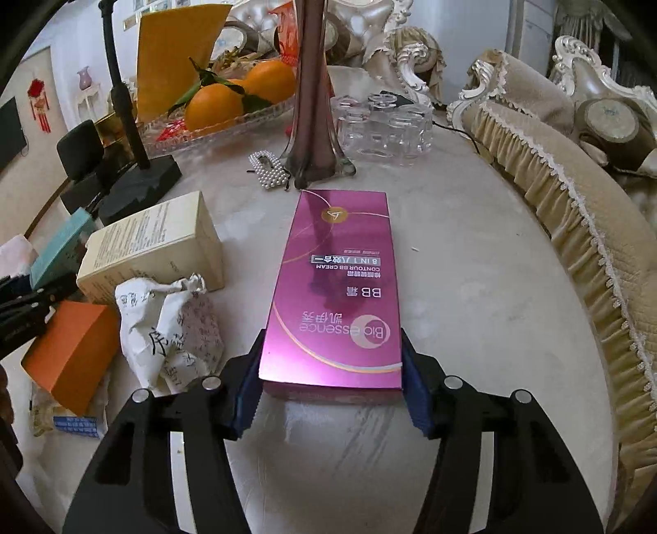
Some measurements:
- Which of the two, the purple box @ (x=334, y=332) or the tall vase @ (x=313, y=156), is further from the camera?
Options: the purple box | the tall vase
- the tall vase
